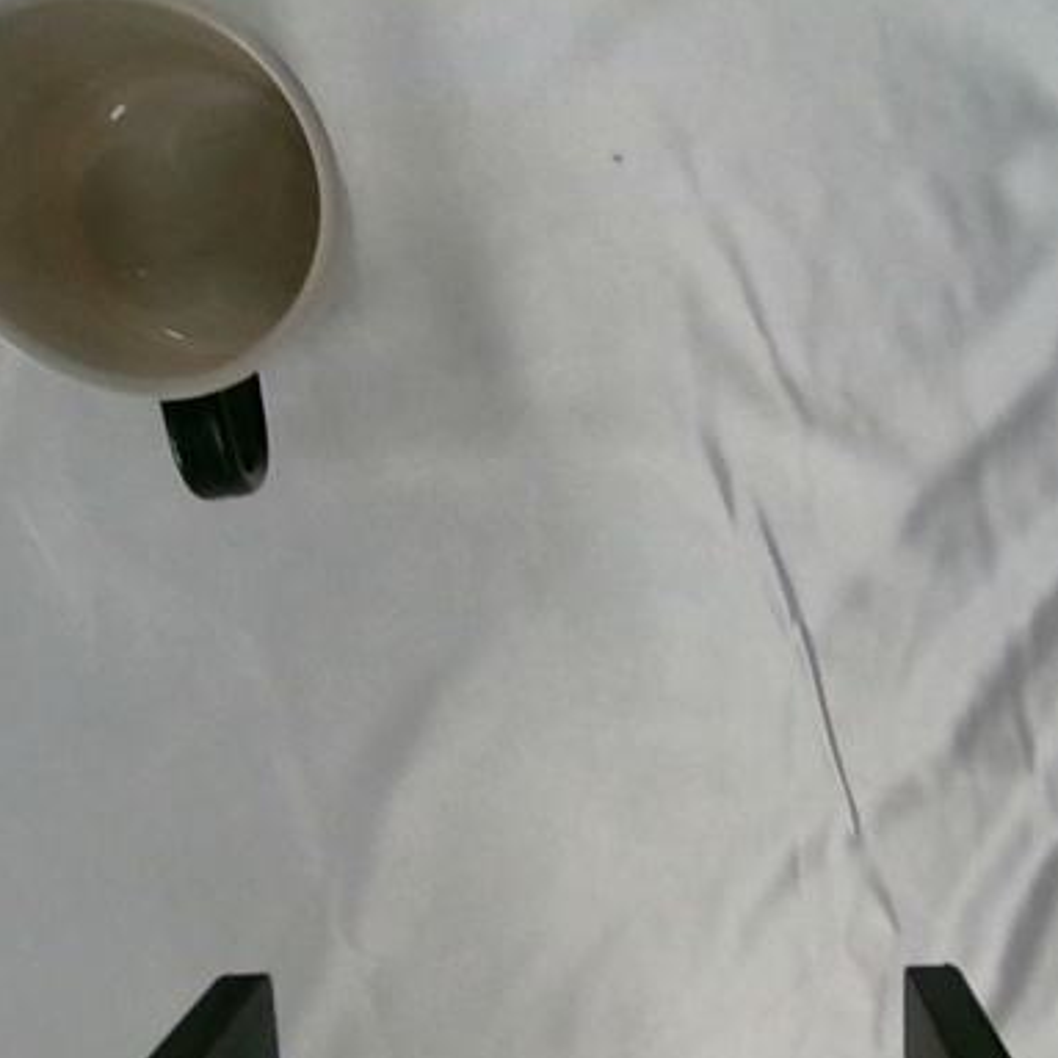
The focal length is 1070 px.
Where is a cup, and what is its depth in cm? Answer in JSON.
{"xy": [125, 175], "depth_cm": 31.5}
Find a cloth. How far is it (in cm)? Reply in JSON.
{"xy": [691, 645], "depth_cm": 39.6}
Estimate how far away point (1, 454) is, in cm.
33.5
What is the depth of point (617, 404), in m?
0.367
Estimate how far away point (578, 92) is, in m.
0.338
